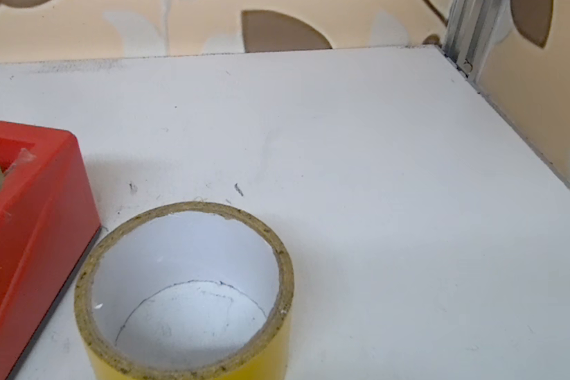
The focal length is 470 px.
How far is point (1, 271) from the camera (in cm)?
19.4
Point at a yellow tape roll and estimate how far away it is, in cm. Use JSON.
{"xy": [184, 288], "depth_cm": 24.6}
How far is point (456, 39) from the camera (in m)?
0.493
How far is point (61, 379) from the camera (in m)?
0.208
